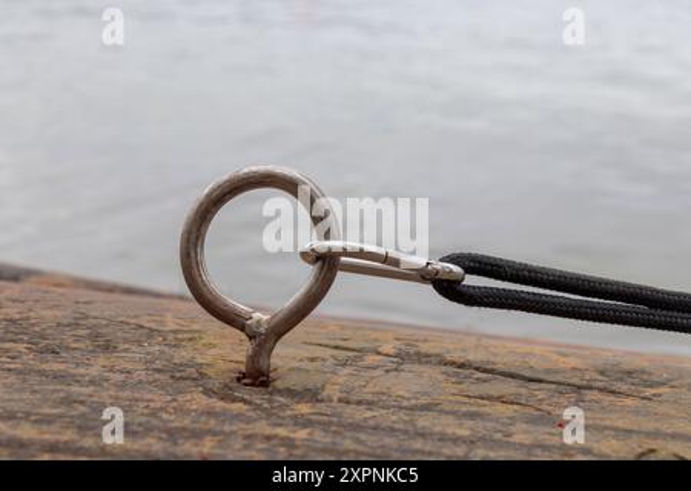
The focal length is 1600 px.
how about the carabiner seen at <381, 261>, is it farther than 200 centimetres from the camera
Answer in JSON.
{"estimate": false}
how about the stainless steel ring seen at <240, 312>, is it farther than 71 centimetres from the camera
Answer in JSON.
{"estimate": true}
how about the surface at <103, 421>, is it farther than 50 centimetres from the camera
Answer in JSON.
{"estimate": true}
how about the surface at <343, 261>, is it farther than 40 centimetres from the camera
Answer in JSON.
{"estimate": true}
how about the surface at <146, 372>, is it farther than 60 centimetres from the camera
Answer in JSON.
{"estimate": true}
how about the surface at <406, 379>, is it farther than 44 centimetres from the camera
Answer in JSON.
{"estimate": true}
